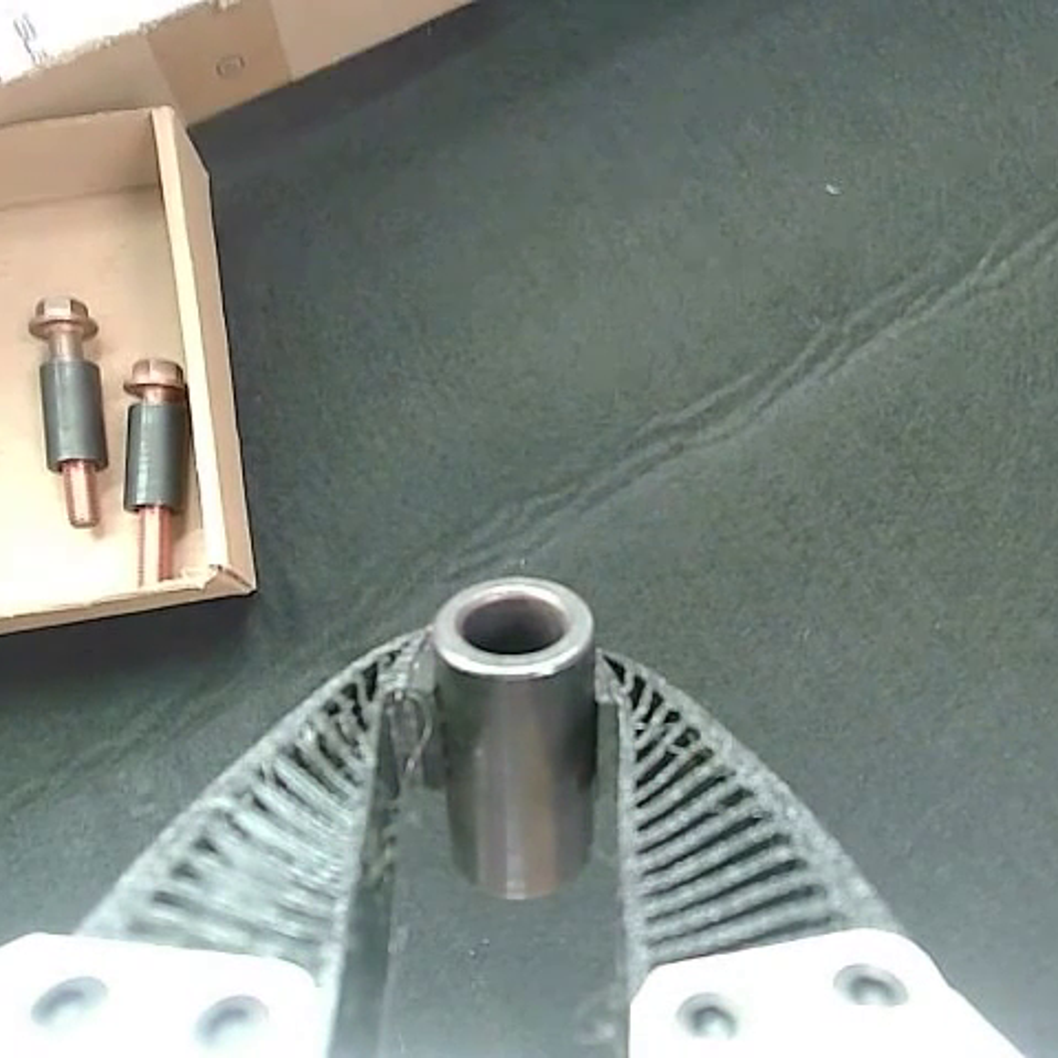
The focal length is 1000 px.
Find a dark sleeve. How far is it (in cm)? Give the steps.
Position in the image: (516, 759)
Endpoints: (510, 578), (510, 898)
Apparent span = 898 - 578 = 320 px
True span ≈ 4.1 cm
Depth = focal length × true span / apparent span = 1000 × 4.1 / 320 = 12.8 cm
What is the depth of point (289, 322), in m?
0.347
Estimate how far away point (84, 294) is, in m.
0.340
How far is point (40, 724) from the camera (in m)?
0.312
